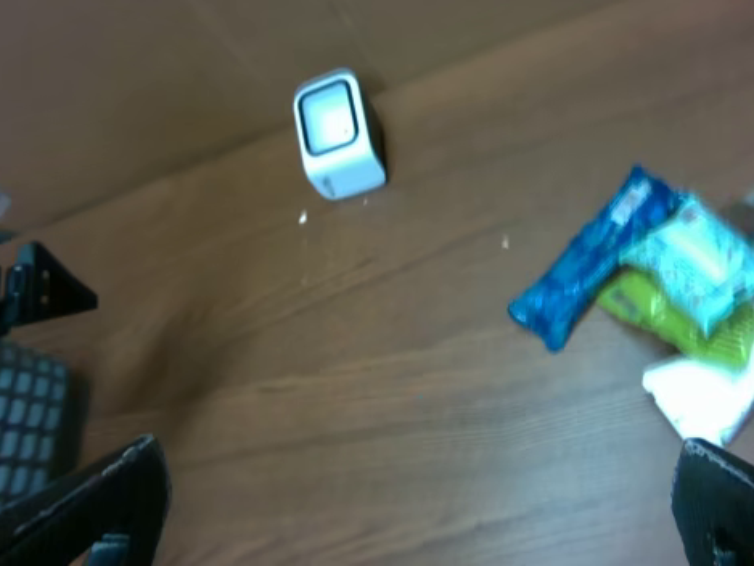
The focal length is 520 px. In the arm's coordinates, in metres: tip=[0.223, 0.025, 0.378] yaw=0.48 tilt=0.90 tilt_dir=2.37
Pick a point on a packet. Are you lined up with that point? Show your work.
Packet: pixel (545, 309)
Going straight down, the gripper lands at: (592, 494)
Error right in the picture ~ -0.020 m
Error up in the picture ~ 0.156 m
Picture right, in the arm's axes = (cos(yaw), sin(yaw)) = (cos(0.48), sin(0.48)) = (0.887, 0.462)
Picture up, in the arm's axes = (-sin(yaw), cos(yaw)) = (-0.462, 0.887)
Move = error right * picture right + error up * picture up = -0.020 * (0.887, 0.462) + 0.156 * (-0.462, 0.887) = (-0.090, 0.129) m
Target = tip + move = (0.223, 0.025) + (-0.090, 0.129) = (0.133, 0.154) m
Length of the move = sqrt((-0.090)**2 + 0.129**2) = 0.157 m
Lined up (within 0.02 m)? 0.157 >= 0.02, so no
